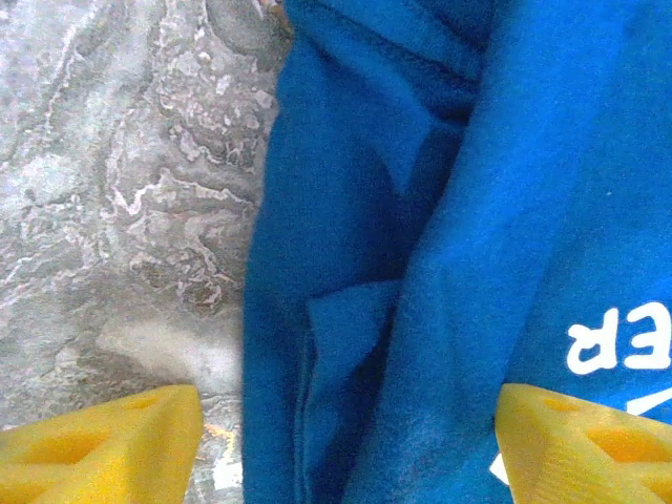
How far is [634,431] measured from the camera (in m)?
0.070

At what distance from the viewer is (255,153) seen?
0.270 ft

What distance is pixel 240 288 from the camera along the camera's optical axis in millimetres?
87

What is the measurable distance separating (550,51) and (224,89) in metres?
0.061

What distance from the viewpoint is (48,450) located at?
2.65 inches

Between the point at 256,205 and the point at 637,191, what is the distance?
83 millimetres

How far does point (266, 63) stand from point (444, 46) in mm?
35

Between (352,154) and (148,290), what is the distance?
0.049 m

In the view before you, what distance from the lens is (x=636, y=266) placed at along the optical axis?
0.308ft

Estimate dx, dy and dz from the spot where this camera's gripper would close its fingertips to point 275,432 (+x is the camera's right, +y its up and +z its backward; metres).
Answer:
(-0.016, -0.006, 0.000)

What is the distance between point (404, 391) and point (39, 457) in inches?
2.49

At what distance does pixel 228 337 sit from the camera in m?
0.089

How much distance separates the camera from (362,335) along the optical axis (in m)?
0.085

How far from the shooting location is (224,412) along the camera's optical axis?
0.303 ft

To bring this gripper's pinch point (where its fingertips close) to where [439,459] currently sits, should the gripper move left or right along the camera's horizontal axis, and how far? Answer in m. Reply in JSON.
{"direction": "right", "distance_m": 0.020}

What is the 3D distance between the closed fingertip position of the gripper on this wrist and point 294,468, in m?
0.019

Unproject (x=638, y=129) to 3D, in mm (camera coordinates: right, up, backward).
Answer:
(64, 26, -87)

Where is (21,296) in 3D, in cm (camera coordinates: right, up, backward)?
(-6.0, -0.8, -7.7)

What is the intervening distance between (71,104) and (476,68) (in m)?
0.076

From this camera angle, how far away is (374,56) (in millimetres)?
78

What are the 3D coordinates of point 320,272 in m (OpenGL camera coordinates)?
(-0.004, -0.004, -0.085)
